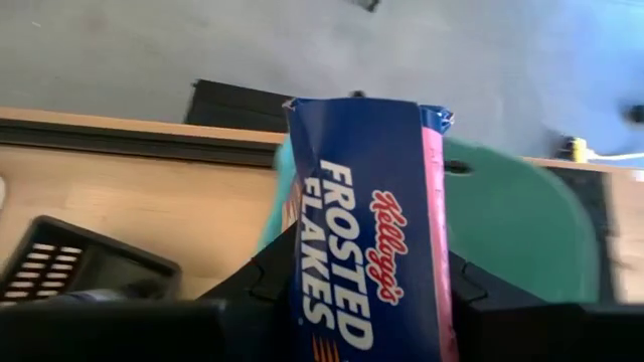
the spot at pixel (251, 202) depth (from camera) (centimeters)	29.6
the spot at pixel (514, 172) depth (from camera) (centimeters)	19.9
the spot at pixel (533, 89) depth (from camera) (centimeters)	132.0
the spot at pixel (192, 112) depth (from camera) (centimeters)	65.6
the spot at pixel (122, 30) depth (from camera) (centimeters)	123.9
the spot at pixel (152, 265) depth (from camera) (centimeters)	22.8
